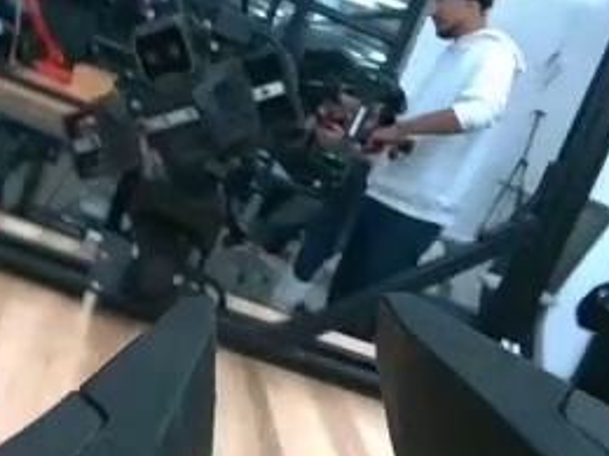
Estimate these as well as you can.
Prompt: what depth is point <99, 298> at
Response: 72.1 cm.

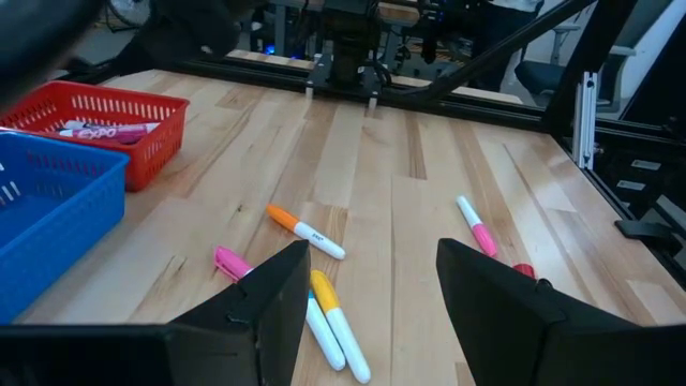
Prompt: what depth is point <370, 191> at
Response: 38.0 cm.

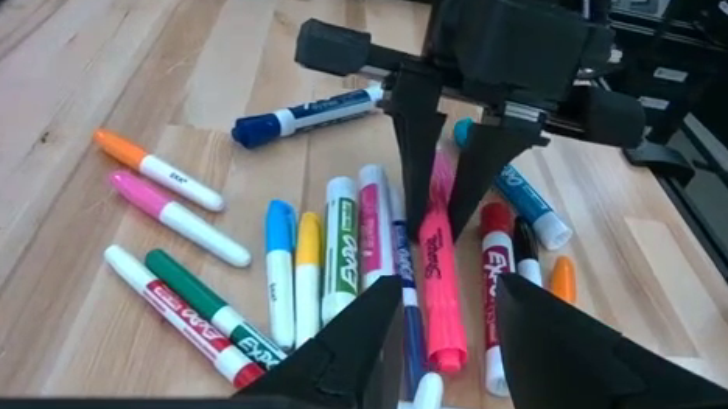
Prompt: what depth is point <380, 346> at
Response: 7.2 cm.

